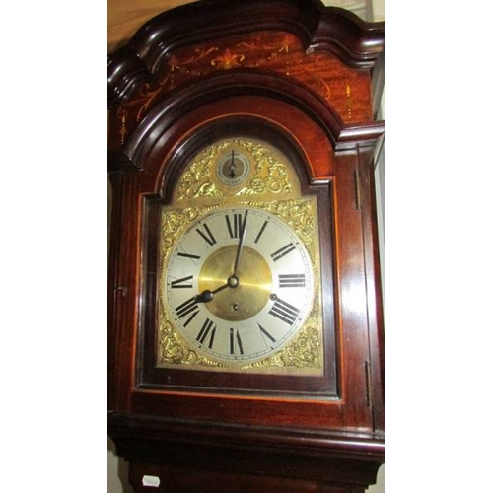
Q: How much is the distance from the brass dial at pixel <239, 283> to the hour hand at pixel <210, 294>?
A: 57 millimetres
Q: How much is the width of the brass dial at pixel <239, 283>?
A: 287 millimetres
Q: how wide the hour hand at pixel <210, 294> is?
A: 20 millimetres
